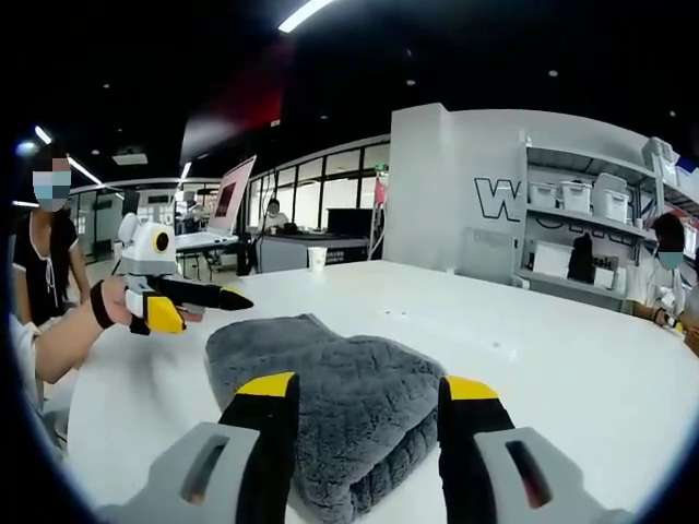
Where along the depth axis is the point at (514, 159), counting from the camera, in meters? Relative to the camera, the point at (514, 159) sits at a depth of 1.9 metres.
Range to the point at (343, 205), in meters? Measured from the camera, the point at (343, 205) is 4.1 metres away.
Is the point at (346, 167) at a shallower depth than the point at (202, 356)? No
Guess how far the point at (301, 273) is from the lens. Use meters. The scene depth at the point at (301, 273) is 0.8 metres.
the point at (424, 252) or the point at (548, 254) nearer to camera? Comparing the point at (424, 252) and the point at (548, 254), the smaller distance from the camera belongs to the point at (548, 254).
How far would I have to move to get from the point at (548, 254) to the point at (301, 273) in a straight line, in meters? The Euclidean distance from the point at (548, 254) to the point at (301, 273) measures 2.0 metres.
